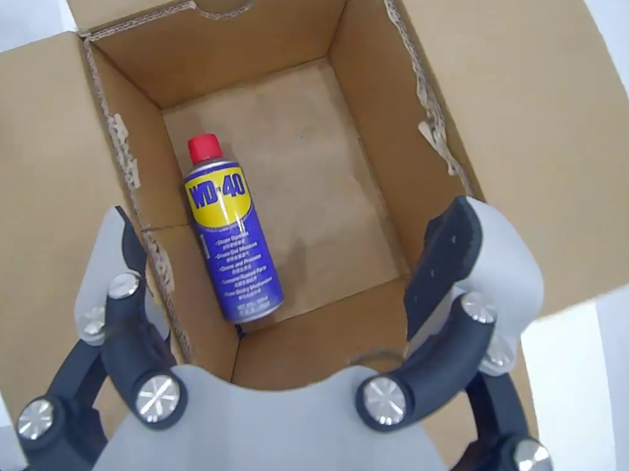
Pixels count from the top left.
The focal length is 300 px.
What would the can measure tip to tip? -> About 19 centimetres
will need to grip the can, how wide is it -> About 6 centimetres
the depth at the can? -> About 29 centimetres
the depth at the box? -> About 21 centimetres
